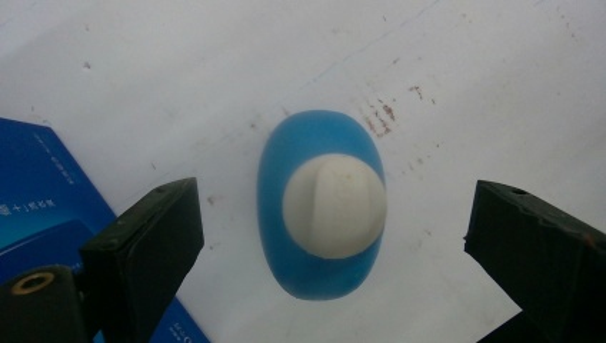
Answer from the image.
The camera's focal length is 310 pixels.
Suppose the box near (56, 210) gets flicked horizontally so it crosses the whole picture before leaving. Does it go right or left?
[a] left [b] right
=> b
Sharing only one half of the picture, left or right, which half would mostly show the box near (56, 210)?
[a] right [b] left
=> b
